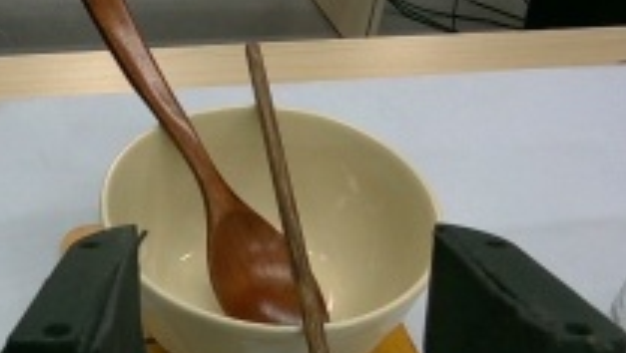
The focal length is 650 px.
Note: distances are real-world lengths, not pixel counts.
<question>How far is the spot at 576,67 located from the spot at 184,1?</question>
<answer>182.2 centimeters.</answer>
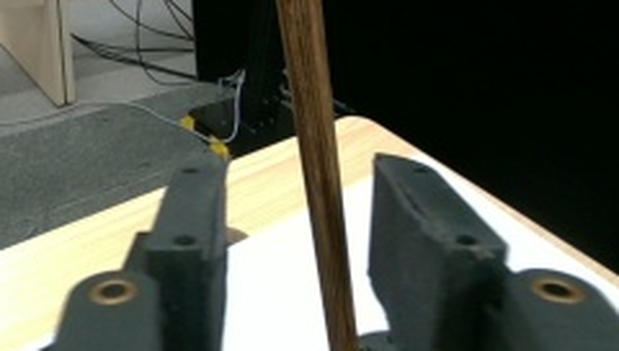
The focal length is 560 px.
<question>How far is the spot at 465,220 located from the spot at 550,344?</question>
<answer>2.4 centimeters.</answer>
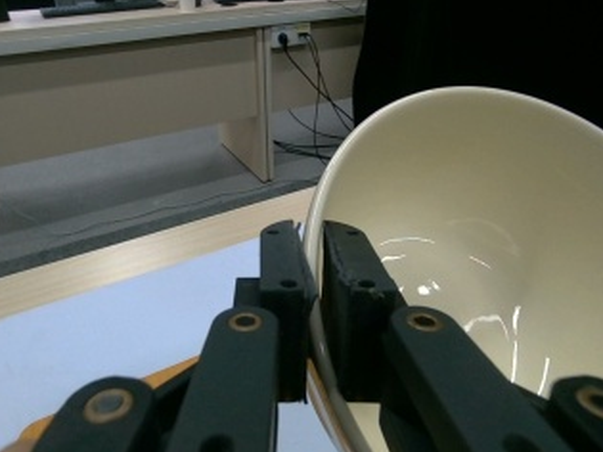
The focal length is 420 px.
<question>How far is the spot at 121,25 located from the spot at 268,129?</question>
<answer>72.6 centimeters.</answer>
